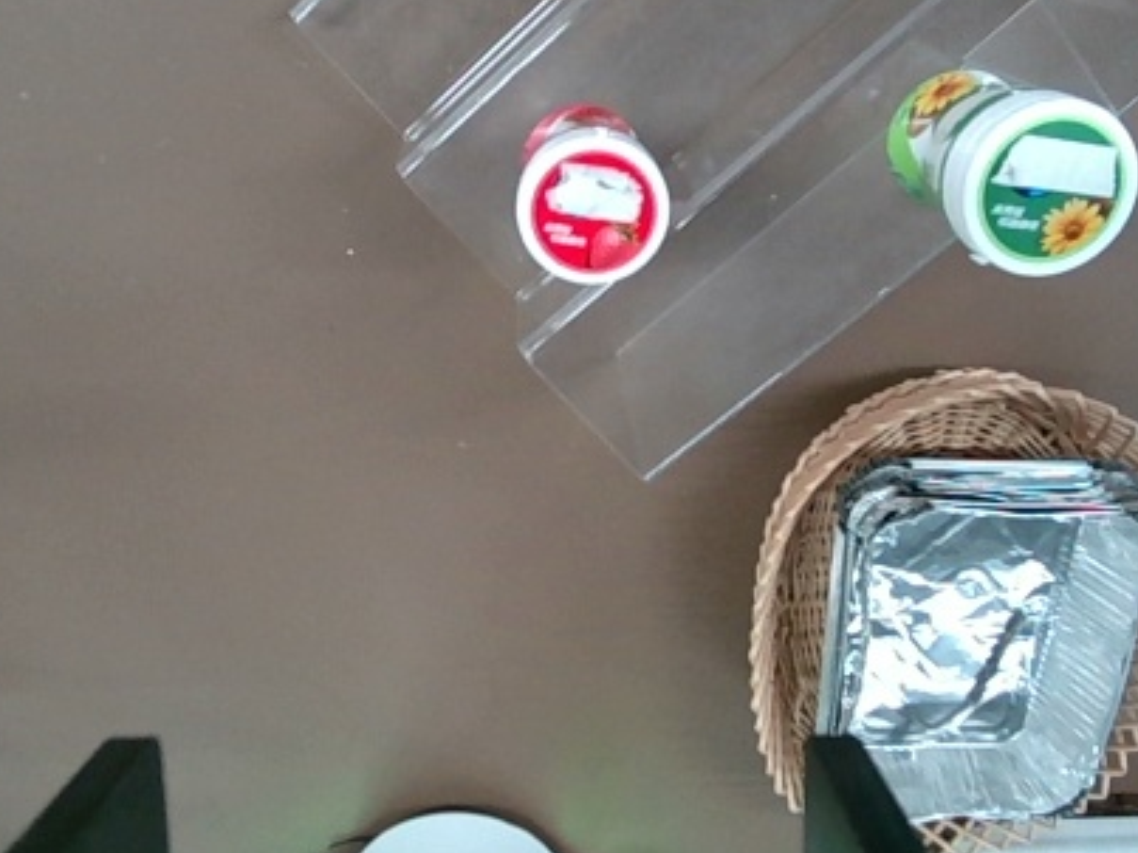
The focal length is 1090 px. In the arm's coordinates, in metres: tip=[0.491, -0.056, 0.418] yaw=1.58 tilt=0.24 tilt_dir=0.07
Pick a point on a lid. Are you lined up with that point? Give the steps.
Lid: pixel (591, 204)
Going straight down, the gripper lands at: (527, 169)
Offset right in the image: about 0.026 m
Offset up in the image: about 0.019 m (as if seen from straight overhead; perspective puts the point's pixel below the landing spot)
Image right, in the arm's axes = (cos(yaw), sin(yaw)) = (cos(1.58), sin(1.58)) = (-0.009, 1.000)
Image up, in the arm's axes = (-sin(yaw), cos(yaw)) = (-1.000, -0.009)
Move = offset right * image right + offset up * image up = 0.026 * (-0.009, 1.000) + 0.019 * (-1.000, -0.009) = (-0.019, 0.026) m
Target = tip + move = (0.491, -0.056) + (-0.019, 0.026) = (0.472, -0.030) m
Distance to move = sqrt((-0.019)^2 + 0.026^2) = 0.032 m
Lined up (within 0.02 m)? 0.032 >= 0.02, so no
